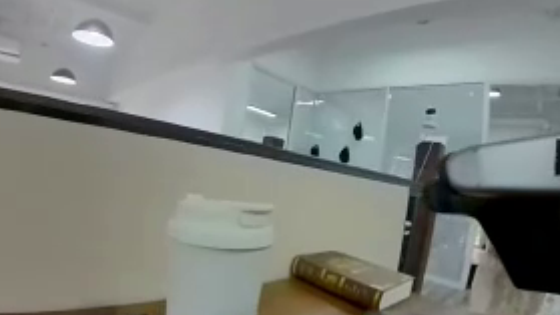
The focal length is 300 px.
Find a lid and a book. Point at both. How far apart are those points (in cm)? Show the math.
Lid: pixel (203, 221), depth ≈ 21.0 cm
Book: pixel (368, 285), depth ≈ 53.1 cm
Difference across the image ≈ 28.9 cm
Depth difference = 53.1 - 21.0 = 32.1 cm
Distance = sqrt(difference across the image^2 + depth difference^2) = sqrt(28.9^2 + 32.1^2) = 43.2 cm
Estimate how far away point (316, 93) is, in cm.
479.0
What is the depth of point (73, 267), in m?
0.358
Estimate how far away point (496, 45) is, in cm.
293.6
